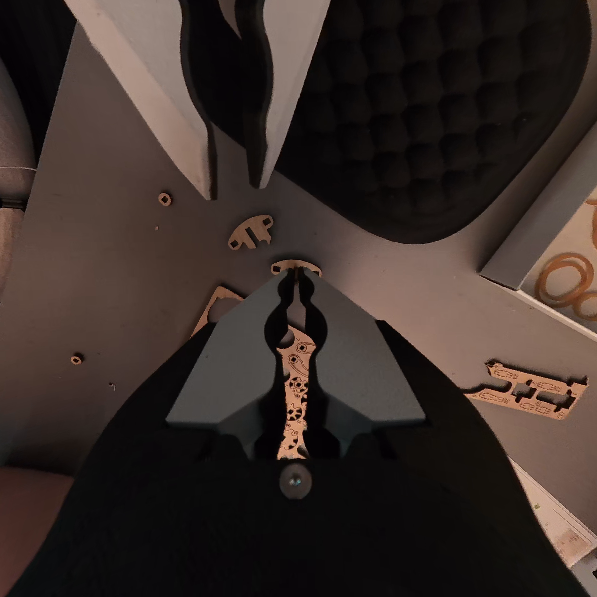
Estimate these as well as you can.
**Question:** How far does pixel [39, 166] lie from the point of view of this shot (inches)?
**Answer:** Maybe 6.0 in.

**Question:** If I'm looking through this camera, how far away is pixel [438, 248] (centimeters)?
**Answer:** Maybe 15.7 cm.

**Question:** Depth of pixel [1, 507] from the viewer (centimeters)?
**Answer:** 19.5 cm, roughly.

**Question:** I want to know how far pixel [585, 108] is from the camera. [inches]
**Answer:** 5.1 in.

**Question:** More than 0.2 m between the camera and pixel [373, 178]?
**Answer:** no

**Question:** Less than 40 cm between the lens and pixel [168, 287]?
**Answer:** yes

